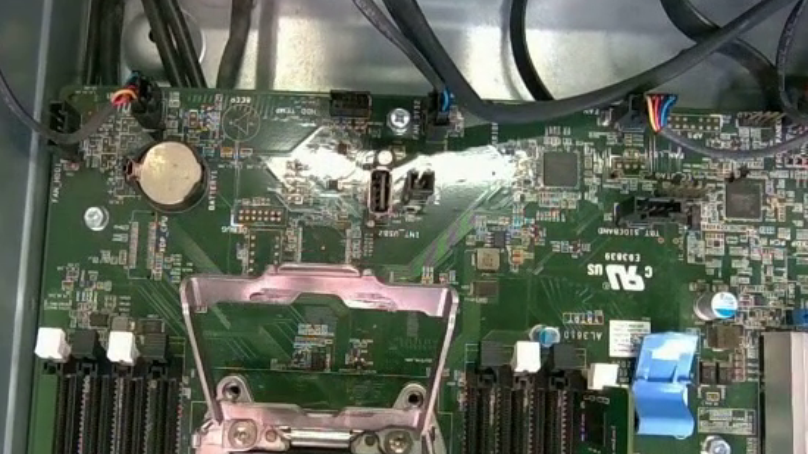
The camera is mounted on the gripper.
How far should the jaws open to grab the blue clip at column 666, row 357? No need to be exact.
17 millimeters.
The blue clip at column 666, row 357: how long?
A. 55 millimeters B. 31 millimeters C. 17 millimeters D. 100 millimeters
B
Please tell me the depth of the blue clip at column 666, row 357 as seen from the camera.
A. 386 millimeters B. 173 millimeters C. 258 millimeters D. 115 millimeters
B
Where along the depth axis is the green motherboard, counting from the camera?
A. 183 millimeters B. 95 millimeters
A
